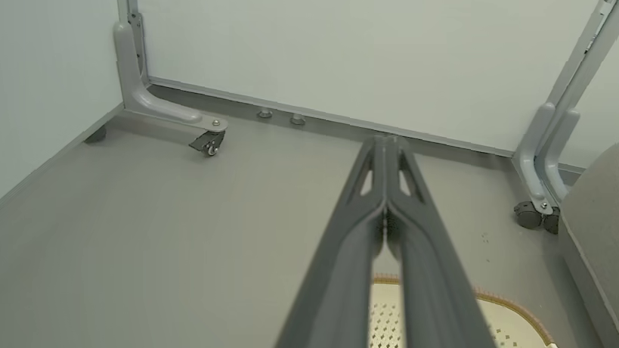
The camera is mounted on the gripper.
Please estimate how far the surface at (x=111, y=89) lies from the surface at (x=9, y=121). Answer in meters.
About 0.221 m.
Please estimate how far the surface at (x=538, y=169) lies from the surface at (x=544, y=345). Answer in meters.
About 0.573 m.
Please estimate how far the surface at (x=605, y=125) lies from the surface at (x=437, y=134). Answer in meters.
About 0.419 m.
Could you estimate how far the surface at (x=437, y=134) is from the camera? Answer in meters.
About 0.895 m.
